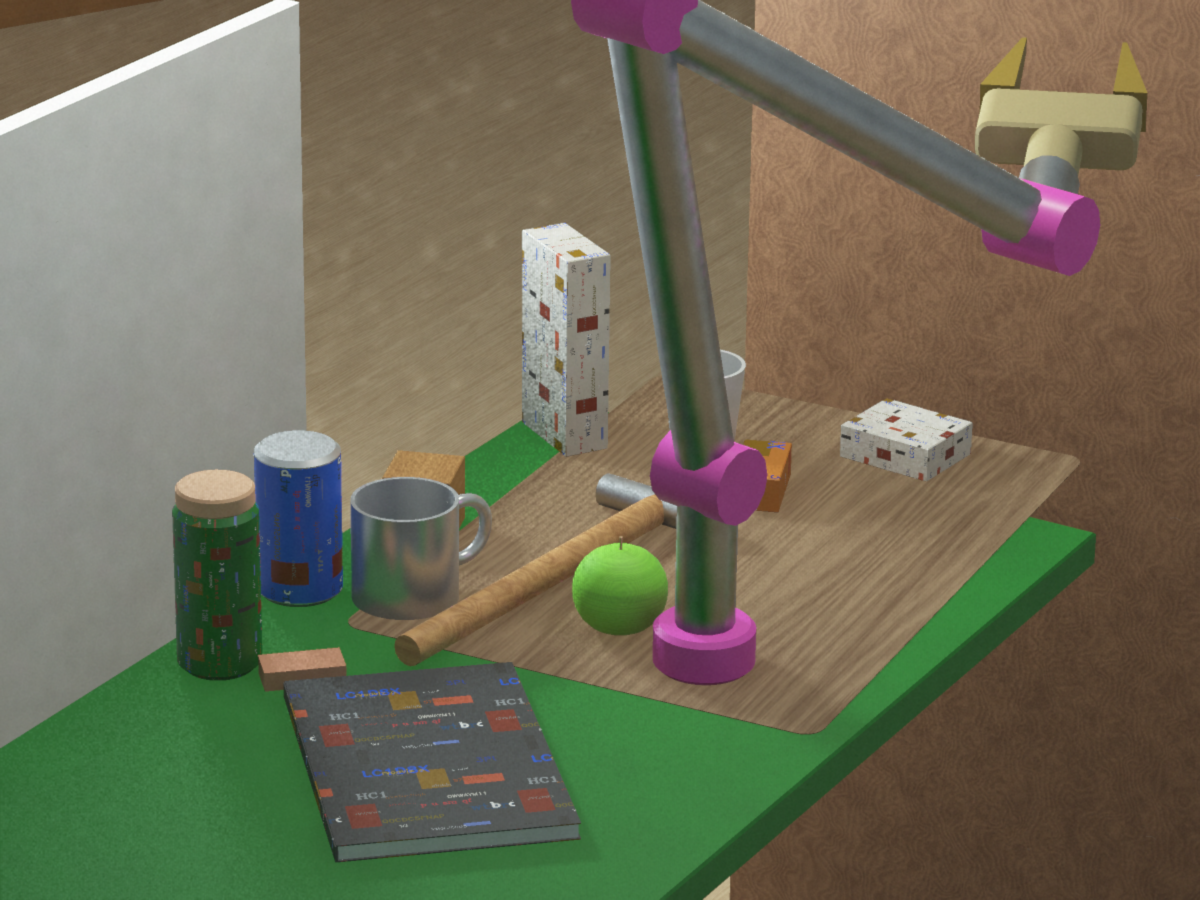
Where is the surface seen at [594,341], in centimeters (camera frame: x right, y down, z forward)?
(-0.5, -8.9, 335.8)

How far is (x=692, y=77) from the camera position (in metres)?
6.592

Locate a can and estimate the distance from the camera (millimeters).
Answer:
(299, 517), 3089 millimeters

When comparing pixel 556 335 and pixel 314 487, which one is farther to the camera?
pixel 556 335

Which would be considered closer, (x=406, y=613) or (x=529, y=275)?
(x=406, y=613)

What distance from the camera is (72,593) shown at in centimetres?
341.6

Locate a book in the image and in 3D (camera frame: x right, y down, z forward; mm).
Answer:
(428, 762), at (-120, 219, 2870)

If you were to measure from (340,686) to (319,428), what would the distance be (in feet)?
7.605

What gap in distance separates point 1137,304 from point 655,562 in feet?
2.319

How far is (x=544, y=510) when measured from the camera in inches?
129.54

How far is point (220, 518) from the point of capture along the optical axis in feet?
9.696

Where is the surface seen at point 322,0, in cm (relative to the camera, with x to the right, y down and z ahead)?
(-47.1, -76.3, 694.2)

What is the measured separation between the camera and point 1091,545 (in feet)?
10.708

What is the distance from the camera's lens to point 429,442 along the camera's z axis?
206.35 inches

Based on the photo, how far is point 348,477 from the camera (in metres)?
5.138

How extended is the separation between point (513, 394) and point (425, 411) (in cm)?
12.8

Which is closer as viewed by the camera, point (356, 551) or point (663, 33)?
point (663, 33)

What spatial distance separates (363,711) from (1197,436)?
98.2 cm

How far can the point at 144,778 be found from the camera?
287.1 cm
